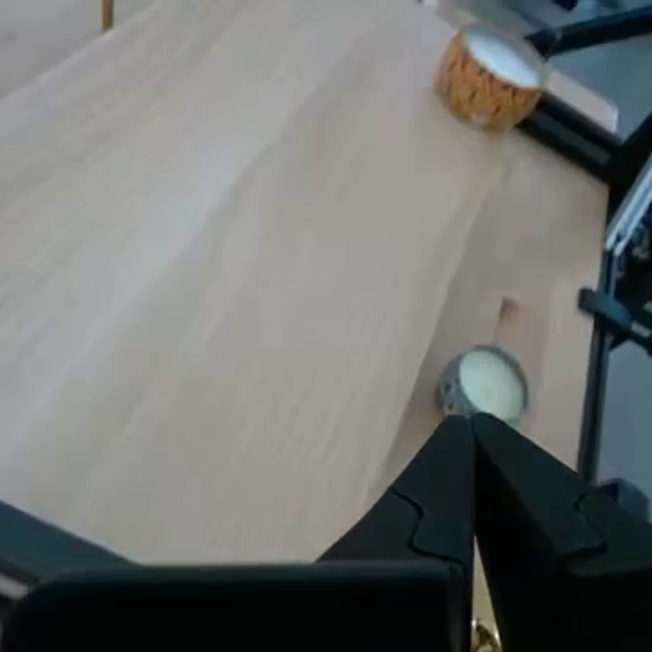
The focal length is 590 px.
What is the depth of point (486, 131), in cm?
35.9
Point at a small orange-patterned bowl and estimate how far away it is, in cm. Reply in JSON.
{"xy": [489, 80], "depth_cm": 33.4}
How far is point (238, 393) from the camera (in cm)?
20.7
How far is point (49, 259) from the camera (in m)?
0.203
